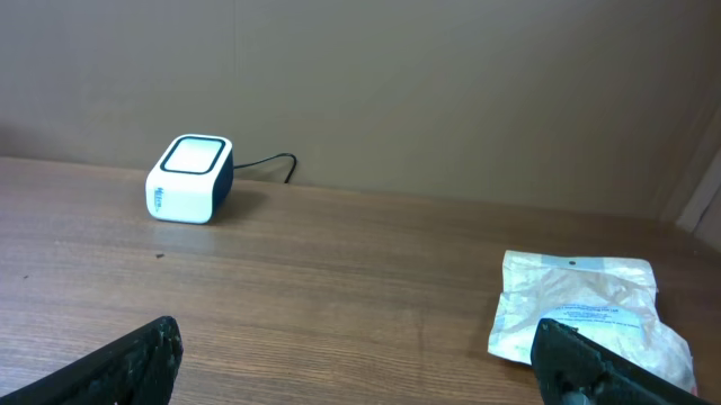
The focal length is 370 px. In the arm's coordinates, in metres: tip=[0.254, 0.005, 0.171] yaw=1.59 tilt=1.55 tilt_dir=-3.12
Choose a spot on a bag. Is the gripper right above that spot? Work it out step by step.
Bag: pixel (592, 293)
Where the gripper would land: below the picture
Offset right in the picture ≈ 0.239 m
Offset up in the picture ≈ 0.209 m
Picture right, in the arm's axes = (cos(yaw), sin(yaw)) = (cos(1.59), sin(1.59)) = (-0.019, 1.000)
Picture up, in the arm's axes = (-sin(yaw), cos(yaw)) = (-1.000, -0.019)
Move = offset right × picture right + offset up × picture up = 0.239 × (-0.019, 1.000) + 0.209 × (-1.000, -0.019) = (-0.214, 0.235) m
Goal = tip + move = (0.254, 0.005) + (-0.214, 0.235) = (0.040, 0.240) m
Length of the move = √((-0.214)² + 0.235²) = 0.318 m
Lined up (within 0.02 m)? 0.318 ≥ 0.02, so no
